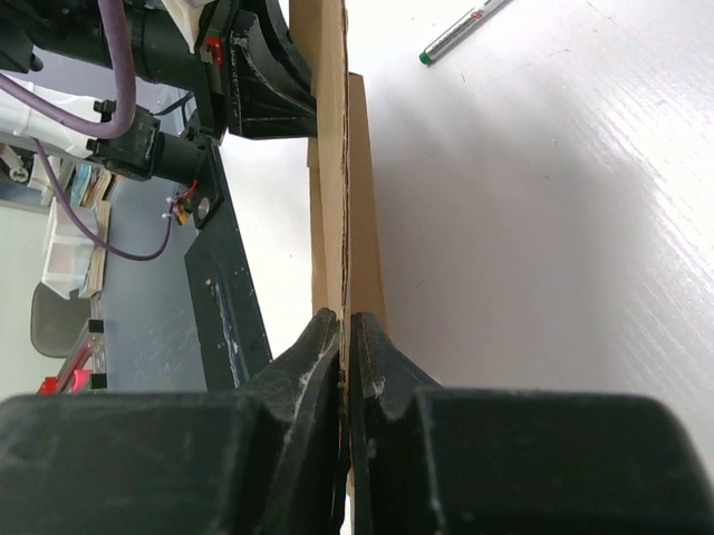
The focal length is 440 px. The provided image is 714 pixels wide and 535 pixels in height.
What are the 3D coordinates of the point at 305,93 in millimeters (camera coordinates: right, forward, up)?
(-33, 297, 116)

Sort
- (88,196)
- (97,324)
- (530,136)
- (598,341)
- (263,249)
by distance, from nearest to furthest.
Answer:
(598,341), (530,136), (263,249), (97,324), (88,196)

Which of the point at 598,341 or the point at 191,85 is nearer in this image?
the point at 598,341

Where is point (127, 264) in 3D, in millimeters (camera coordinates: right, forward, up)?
(-431, 829, -1)

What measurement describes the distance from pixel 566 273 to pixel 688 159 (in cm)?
8.0

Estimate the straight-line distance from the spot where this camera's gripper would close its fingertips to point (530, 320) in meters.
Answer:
0.154

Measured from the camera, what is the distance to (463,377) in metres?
0.285

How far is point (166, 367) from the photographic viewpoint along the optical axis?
0.628m

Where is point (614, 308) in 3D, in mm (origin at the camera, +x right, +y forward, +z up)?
(136, 227, -23)

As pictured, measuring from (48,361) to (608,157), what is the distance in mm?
2030

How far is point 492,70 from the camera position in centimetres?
30.3

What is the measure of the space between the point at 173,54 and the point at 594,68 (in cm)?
25.0

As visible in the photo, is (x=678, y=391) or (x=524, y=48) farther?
(x=524, y=48)

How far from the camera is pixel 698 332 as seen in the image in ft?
0.659

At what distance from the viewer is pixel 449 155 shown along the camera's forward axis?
1.048 ft

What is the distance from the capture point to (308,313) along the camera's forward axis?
414 millimetres

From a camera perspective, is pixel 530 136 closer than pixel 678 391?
No

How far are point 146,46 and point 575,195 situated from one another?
0.267m

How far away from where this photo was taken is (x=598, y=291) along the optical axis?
0.234 meters

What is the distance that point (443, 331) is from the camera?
0.989 feet

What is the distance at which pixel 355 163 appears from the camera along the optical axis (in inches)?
9.96

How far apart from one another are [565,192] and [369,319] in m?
0.183

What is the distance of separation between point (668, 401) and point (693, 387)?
0.041 ft

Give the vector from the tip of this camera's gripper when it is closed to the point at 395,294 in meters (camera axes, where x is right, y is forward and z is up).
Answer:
(0.034, 0.188, -0.005)

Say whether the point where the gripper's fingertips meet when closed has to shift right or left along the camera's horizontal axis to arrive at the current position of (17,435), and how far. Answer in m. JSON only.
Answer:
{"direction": "left", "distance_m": 0.022}

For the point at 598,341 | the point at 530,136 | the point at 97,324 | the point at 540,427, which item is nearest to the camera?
the point at 540,427

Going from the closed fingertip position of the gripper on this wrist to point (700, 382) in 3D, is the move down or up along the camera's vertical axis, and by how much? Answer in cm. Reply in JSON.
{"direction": "down", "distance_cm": 3.6}
